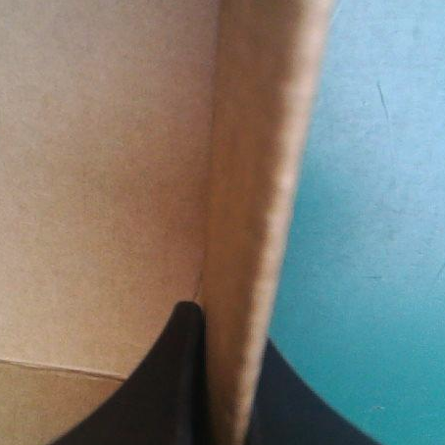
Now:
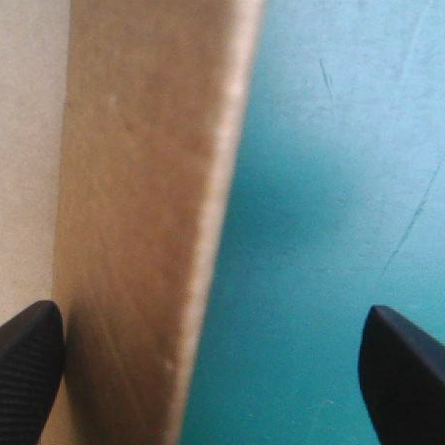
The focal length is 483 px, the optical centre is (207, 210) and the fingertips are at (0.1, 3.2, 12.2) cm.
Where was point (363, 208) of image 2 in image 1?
[416, 219]
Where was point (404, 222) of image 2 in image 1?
out of view
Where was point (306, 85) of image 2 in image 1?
[364, 105]
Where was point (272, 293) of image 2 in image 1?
[328, 299]
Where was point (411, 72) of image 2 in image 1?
out of view
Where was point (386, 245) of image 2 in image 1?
[438, 255]
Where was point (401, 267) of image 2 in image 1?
out of view
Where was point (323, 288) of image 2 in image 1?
[377, 296]
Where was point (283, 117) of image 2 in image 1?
[342, 133]
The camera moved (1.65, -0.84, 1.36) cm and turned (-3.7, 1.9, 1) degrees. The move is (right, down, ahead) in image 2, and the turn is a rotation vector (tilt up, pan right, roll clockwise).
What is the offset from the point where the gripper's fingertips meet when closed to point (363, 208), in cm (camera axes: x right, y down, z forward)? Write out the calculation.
Match in image 1: (416, 219)
Lens distortion: small
Without the rotation = (416, 219) rotated by (3.7, -1.9, -1) degrees = (397, 184)
Parallax in x = 397 - 363 = 34 px
Pixels from centre = 397 - 207 = 190 px
Depth = (focal length × move right - pixels from centre × move ahead) / parallax = (483 × 1.65 - 190 × 1.36) / 34 = (796.95 - 258.4) / 34 = 538.55 / 34 = 15.8 cm
Right of the camera = (x - centre x) × depth / focal length = (363 - 207) × 15.8 / 483 = 5.1 cm
Down from the camera = (y - centre y) × depth / focal length = (208 - 210) × 15.8 / 483 = -0.1 cm
Offset = (right, down, depth) - fingertips = (5.1, -0.1, 15.8) - (0.1, 3.2, 12.2) = (5.0, -3.3, 3.6) cm
If I closed now, would that point be between the fingertips? no
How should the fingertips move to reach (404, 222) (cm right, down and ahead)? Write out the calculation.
Match in image 1: out of view, so can't triangulate
Depth by eye ≈ 16.2 cm
Right of the camera = (x - centre x) × depth / focal length = (404 - 207) × 16.2 / 483 = 6.6 cm
Down from the camera = (y - centre y) × depth / focal length = (222 - 210) × 16.2 / 483 = 0.4 cm
Offset = (right, down, depth) - fingertips = (6.6, 0.4, 16.2) - (0.1, 3.2, 12.2) = (6.5, -2.8, 4.0) cm
If I closed now, would that point be between the fingertips? no
